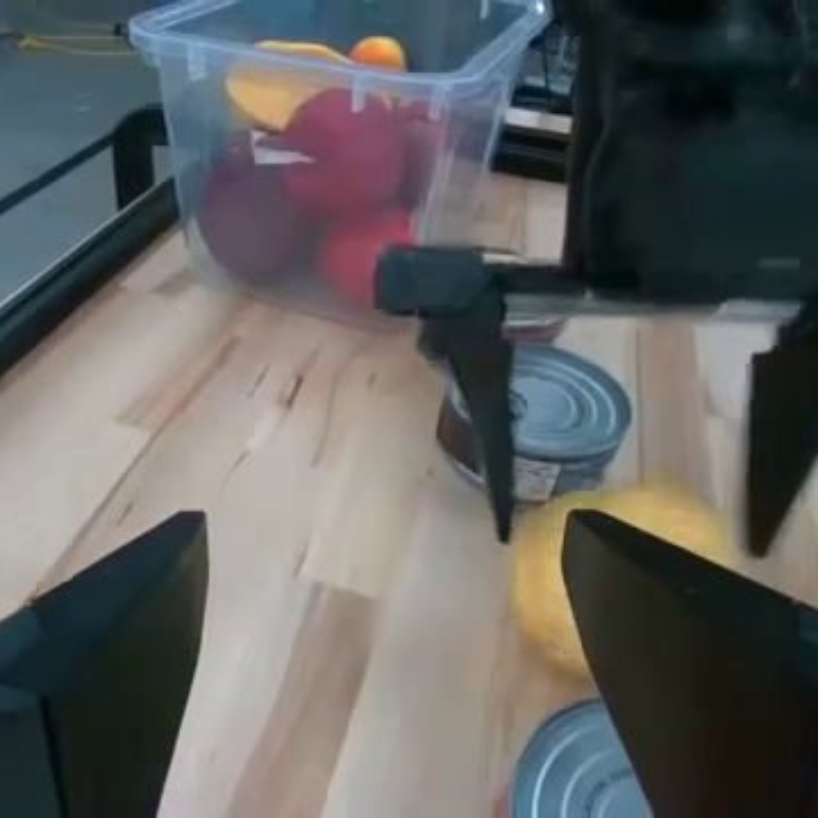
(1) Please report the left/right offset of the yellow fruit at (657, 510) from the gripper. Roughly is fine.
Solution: 101 mm to the right
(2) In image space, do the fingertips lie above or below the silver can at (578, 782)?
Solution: above
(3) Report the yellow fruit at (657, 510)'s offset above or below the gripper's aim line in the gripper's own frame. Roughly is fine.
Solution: 61 mm down
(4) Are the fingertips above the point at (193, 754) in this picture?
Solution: yes
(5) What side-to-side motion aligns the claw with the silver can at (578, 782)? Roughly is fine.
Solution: 60 mm to the right
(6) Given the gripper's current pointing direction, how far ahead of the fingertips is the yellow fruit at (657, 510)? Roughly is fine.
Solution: 129 mm
